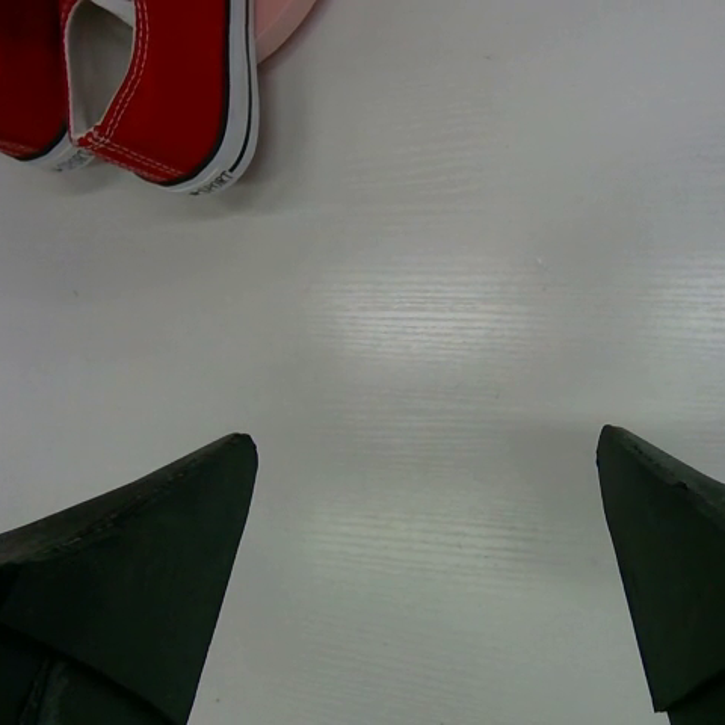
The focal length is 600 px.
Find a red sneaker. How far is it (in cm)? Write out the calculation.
Location: (175, 117)
Edge pixels: (70, 97), (257, 97)
Size in pixels = 257 − 70 = 187 px
Real size ≈ 7.9 cm
Distance from the camera = focal length × real size / size in pixels = 600 × 7.9 / 187 = 25.3 cm
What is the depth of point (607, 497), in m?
0.142
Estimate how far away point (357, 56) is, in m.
0.307
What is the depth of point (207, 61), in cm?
25.9
